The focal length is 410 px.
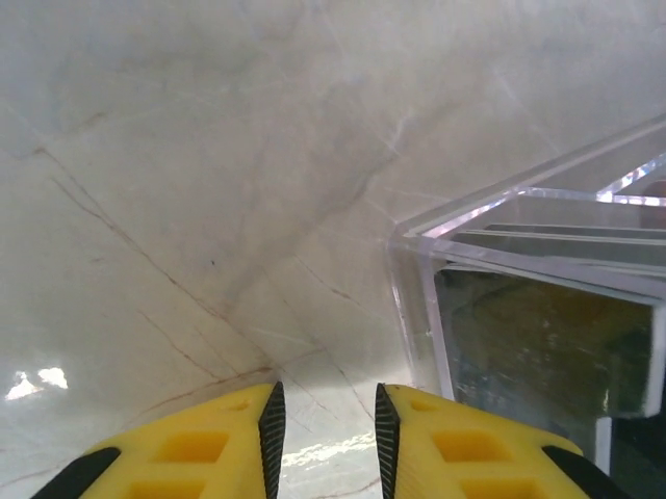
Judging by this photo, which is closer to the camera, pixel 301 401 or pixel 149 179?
pixel 149 179

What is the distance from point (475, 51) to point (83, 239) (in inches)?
3.23

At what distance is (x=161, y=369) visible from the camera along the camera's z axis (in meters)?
0.08

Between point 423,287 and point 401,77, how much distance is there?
4.7cm

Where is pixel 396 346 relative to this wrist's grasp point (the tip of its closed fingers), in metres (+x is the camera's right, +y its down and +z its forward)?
(0.016, -0.012, 0.008)

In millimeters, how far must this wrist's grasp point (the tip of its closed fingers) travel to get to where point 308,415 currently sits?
9

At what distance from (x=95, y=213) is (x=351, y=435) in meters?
0.08

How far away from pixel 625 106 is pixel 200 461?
125mm

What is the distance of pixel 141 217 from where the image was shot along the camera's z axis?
0.232ft

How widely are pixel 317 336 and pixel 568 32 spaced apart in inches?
3.40

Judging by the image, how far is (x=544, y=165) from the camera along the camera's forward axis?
0.321ft

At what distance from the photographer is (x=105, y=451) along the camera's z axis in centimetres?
6.1

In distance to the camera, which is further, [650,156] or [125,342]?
[650,156]

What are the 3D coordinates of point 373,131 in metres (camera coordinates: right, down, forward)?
(0.009, -0.023, 0.080)

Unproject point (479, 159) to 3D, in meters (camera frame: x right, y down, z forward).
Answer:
(0.034, -0.020, 0.091)

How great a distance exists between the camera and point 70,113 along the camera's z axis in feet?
0.20

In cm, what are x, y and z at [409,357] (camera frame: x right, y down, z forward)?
(2.1, 2.7, 10.3)

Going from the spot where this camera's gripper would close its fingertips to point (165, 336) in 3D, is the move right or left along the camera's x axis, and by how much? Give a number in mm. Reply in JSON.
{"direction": "left", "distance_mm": 32}

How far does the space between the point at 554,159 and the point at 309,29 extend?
0.218 ft

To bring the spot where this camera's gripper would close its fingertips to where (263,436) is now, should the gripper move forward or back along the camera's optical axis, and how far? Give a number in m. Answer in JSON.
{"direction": "back", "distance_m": 0.023}

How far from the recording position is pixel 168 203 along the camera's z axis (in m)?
0.07

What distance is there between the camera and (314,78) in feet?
0.24

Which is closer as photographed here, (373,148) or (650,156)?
(373,148)

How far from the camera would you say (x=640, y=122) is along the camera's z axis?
0.342 feet

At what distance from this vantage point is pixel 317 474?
0.11 m
